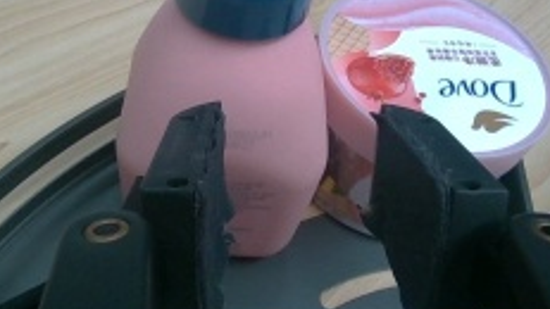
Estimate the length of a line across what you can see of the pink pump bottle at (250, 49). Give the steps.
Actual span ≈ 5.1 cm
Opposite edges: (150, 25), (319, 66)
Apparent span = √((319 − 150)² + (66 − 25)²) = 174 px
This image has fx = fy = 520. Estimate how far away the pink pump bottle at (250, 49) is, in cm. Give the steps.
Distance = focal length × actual span / apparent span = 520 × 5.1 / 174 = 15.2 cm
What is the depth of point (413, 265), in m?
0.09
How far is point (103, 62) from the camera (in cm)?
27.7
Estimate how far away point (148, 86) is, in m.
0.15
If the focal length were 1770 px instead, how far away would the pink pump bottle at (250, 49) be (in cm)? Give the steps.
Distance = focal length × actual span / apparent span = 1770 × 5.1 / 174 = 51.9 cm
